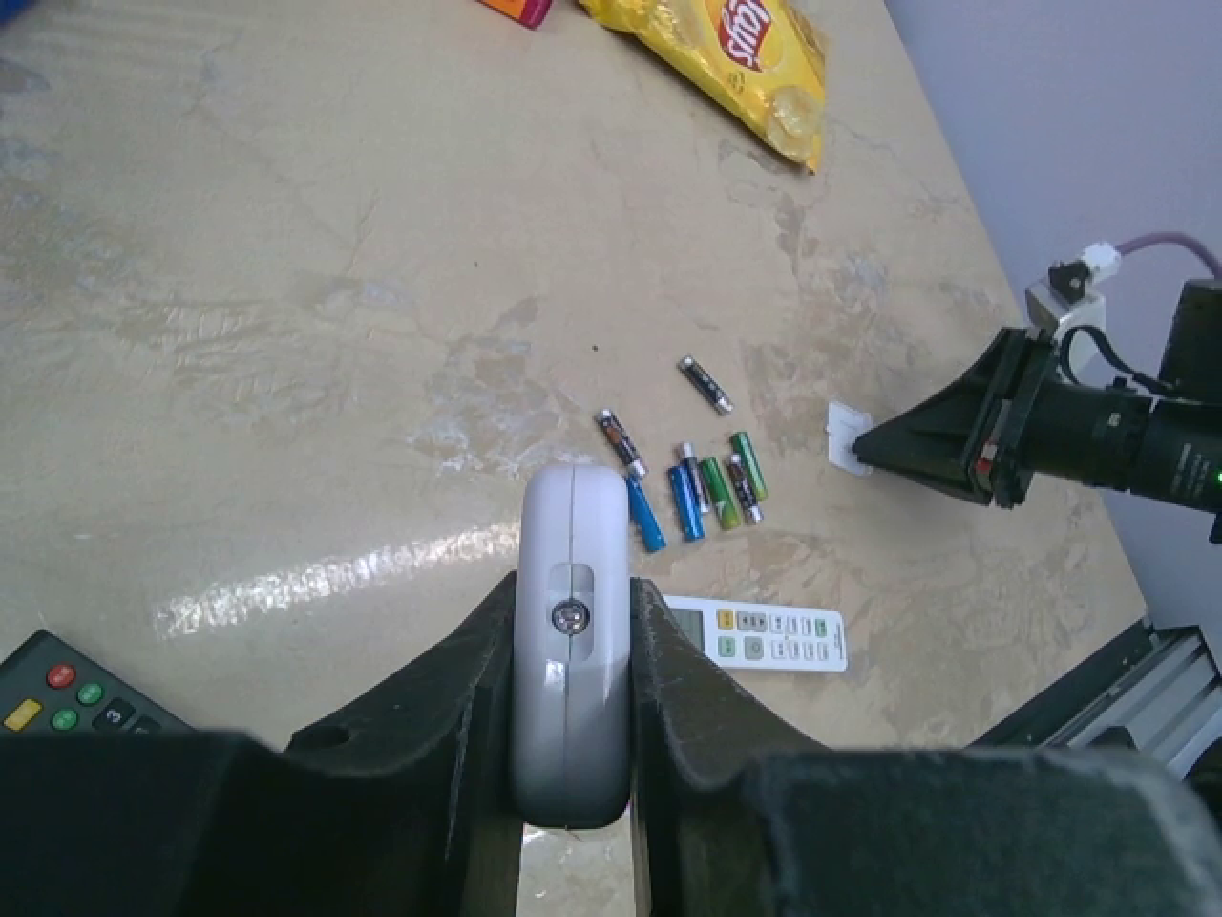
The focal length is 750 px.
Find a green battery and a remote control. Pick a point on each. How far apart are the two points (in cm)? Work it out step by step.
Green battery: pixel (722, 505), depth ≈ 43.0 cm
Remote control: pixel (739, 635), depth ≈ 39.4 cm
Gap across the image ≈ 6.7 cm
Depth gap = 43.0 - 39.4 = 3.6 cm
Straight-line distance = √(gap across the image² + depth gap²) = √(6.7² + 3.6²) = 7.6 cm
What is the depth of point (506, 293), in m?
0.408
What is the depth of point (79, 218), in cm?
30.7
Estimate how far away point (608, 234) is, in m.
0.461
